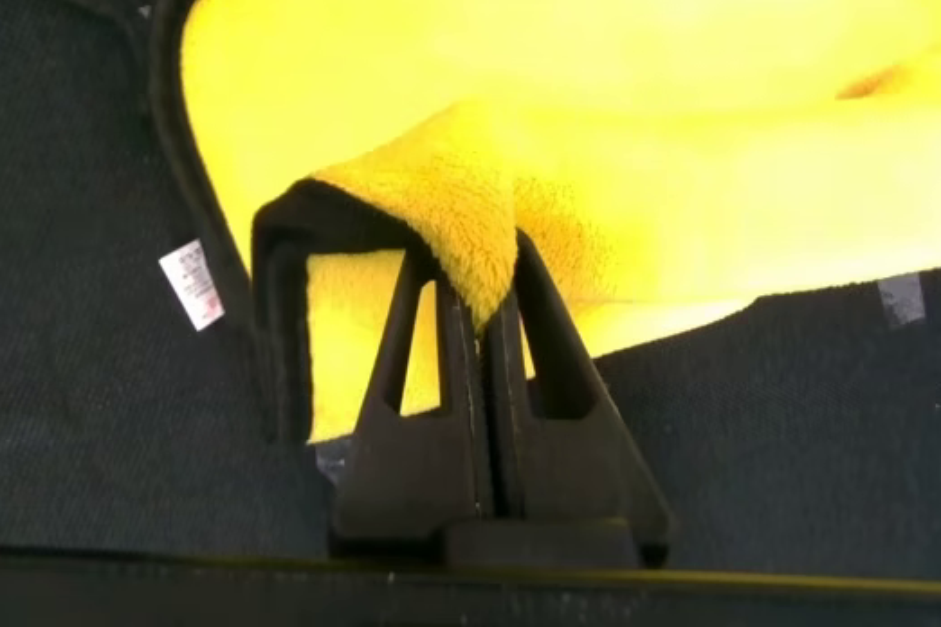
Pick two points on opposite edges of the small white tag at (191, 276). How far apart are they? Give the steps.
Actual size ≈ 2.4 cm
Opposite edges: (177, 248), (213, 321)
Apparent size = √((213 - 177)² + (321 - 248)²) = 81 px
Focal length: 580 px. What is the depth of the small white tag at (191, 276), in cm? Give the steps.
Distance = focal length × actual size / apparent size = 580 × 2.4 / 81 = 17.2 cm
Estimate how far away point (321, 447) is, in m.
0.188
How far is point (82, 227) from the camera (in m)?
0.167
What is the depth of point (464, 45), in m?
0.181
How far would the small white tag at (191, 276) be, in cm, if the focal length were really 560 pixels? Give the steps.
Distance = focal length × actual size / apparent size = 560 × 2.4 / 81 = 16.6 cm
